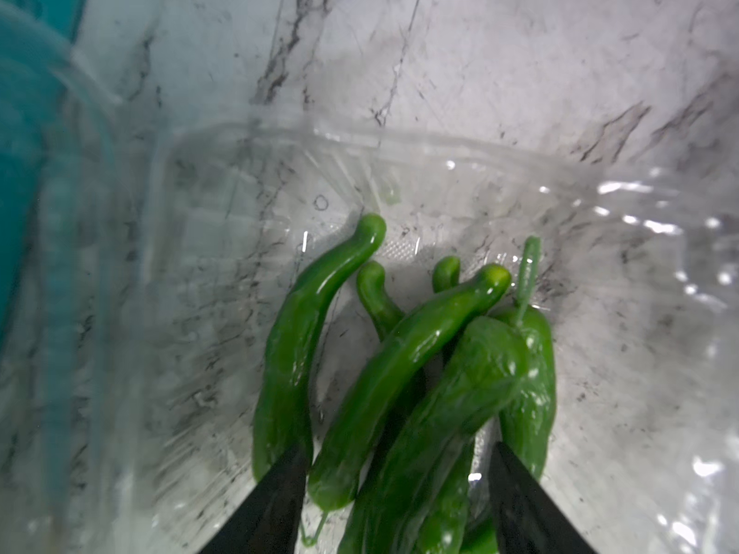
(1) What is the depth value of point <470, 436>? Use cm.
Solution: 8.6 cm
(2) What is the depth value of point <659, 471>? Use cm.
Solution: 10.7 cm
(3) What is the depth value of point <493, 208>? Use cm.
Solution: 10.4 cm
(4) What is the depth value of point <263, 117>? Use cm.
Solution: 11.0 cm
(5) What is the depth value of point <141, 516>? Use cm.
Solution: 13.7 cm
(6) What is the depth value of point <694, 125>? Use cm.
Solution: 9.4 cm
